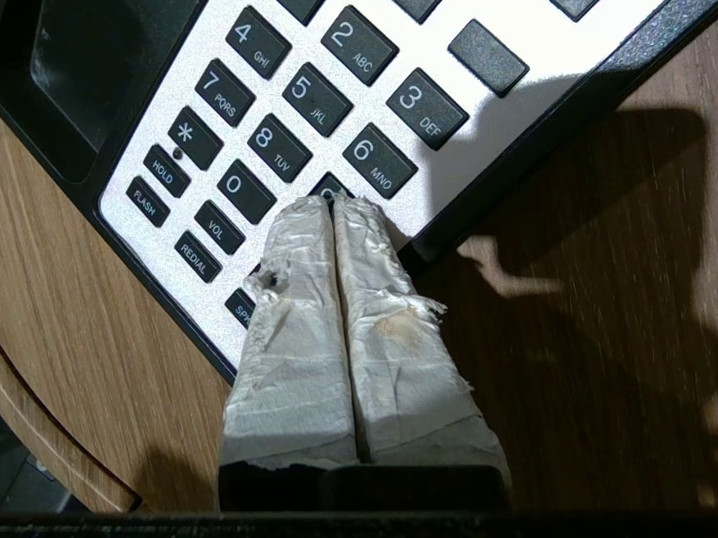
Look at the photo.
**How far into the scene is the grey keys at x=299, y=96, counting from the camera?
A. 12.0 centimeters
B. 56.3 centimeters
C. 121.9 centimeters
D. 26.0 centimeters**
A

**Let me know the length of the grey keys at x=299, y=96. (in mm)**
15 millimeters

